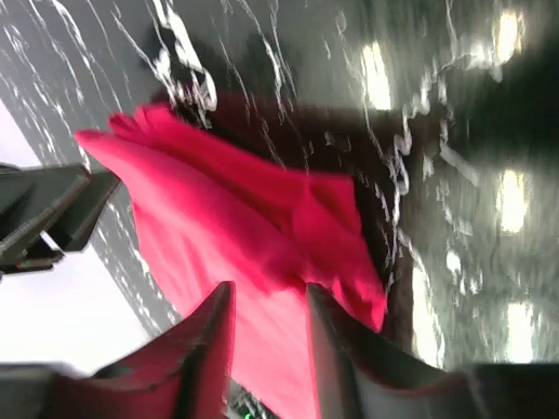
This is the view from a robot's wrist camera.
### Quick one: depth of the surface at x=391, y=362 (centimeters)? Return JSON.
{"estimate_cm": 7.6}

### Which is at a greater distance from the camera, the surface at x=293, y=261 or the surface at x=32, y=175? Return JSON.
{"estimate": "surface at x=32, y=175"}

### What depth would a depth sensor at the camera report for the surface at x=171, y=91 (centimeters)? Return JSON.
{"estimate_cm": 25.5}

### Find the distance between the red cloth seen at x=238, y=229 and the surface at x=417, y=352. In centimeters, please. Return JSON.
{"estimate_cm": 11.4}

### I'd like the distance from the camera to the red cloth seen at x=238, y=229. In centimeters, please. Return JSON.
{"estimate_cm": 20.3}

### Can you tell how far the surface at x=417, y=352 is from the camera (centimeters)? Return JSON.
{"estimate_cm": 21.9}

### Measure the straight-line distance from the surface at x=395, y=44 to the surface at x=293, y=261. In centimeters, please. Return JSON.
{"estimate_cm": 10.1}

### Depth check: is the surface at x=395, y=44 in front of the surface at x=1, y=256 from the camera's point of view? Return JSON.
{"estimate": true}

